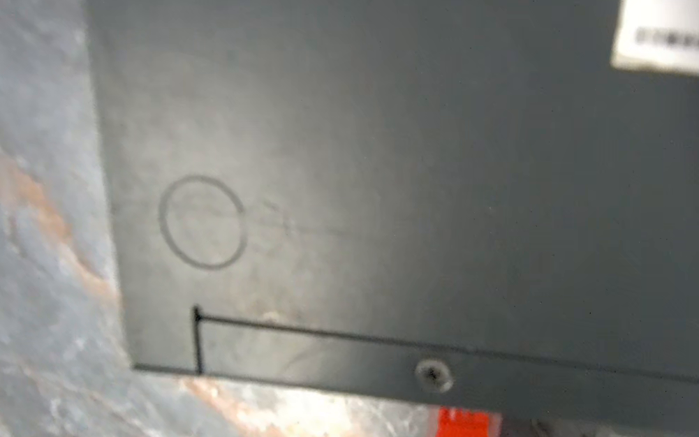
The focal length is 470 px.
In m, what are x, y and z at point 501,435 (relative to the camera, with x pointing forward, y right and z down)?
(0.085, 0.030, 0.040)

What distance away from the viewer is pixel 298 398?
0.10 meters

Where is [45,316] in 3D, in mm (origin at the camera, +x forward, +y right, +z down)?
(107, -58, 19)

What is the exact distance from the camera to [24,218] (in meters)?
0.10

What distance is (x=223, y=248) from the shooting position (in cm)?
6.5

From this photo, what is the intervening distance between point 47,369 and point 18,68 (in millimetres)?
55

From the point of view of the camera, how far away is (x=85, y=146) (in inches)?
3.75

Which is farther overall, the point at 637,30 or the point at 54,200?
the point at 54,200

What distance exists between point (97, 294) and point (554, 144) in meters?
0.09

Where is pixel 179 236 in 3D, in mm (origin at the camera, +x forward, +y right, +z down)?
(66, -21, 2)

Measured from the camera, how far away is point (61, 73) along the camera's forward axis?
0.09 meters

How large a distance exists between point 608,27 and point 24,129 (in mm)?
97

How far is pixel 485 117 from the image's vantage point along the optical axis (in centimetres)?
5.5

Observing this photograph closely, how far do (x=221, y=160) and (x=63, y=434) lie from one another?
84 mm

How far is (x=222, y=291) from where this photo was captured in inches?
2.56

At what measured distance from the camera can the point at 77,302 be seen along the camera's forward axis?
0.341 feet

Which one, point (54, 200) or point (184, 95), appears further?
point (54, 200)

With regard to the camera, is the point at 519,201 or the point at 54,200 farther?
the point at 54,200

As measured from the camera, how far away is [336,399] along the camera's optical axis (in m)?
0.09

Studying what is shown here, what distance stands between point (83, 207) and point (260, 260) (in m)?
0.05

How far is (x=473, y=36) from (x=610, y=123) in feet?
0.06
